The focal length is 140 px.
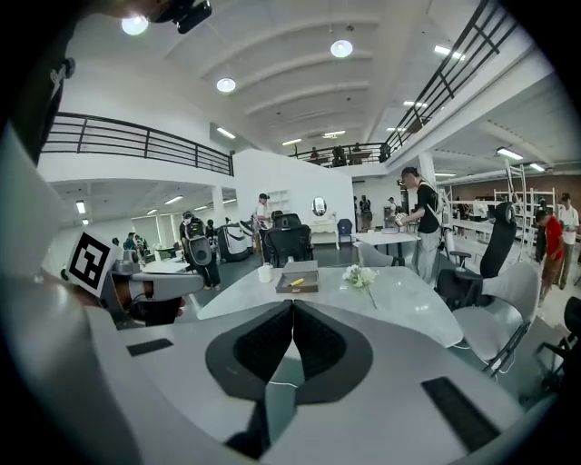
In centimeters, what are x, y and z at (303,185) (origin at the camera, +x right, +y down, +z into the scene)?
(34.0, -148.8, 417.5)

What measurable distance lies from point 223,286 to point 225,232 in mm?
1699

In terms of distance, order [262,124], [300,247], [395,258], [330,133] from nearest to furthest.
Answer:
[395,258]
[300,247]
[262,124]
[330,133]

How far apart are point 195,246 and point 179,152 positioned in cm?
298.2

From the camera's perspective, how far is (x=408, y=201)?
5.177m

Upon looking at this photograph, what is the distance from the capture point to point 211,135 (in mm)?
4372

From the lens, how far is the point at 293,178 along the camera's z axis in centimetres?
419.7

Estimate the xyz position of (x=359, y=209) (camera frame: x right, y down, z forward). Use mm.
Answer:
(2995, -1056, 5723)

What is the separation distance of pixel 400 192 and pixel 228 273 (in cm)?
741.9

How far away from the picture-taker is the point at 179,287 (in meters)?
0.147

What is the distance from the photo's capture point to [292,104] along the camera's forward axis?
4974mm

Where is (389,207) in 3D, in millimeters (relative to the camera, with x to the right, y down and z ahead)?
(4382, -1150, 5393)

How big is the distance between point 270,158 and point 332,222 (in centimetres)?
293.9

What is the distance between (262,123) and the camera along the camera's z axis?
19.610ft

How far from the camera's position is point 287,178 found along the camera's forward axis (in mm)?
4230

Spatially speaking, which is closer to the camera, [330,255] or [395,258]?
[395,258]

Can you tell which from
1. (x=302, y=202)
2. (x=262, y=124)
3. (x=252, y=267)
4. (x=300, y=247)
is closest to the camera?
(x=300, y=247)

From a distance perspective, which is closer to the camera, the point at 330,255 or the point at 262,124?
the point at 330,255

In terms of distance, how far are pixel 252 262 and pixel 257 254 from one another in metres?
0.671

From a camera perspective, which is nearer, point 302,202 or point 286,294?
point 286,294

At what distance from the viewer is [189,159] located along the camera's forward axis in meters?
3.007

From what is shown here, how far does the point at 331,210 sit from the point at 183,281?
423.5cm

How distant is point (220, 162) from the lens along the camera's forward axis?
171.17 inches
